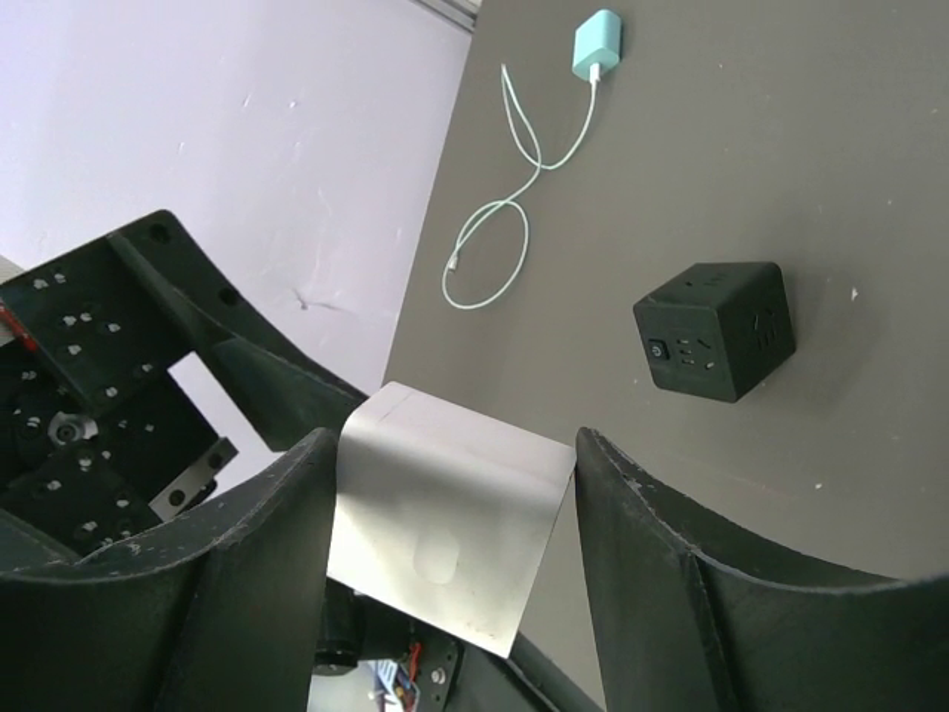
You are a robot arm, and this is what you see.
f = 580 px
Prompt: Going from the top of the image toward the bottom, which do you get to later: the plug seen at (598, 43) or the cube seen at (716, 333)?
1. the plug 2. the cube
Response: 2.

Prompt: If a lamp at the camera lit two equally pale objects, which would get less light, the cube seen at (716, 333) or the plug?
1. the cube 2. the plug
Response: 2.

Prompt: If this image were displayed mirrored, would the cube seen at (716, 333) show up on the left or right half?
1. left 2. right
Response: 1.

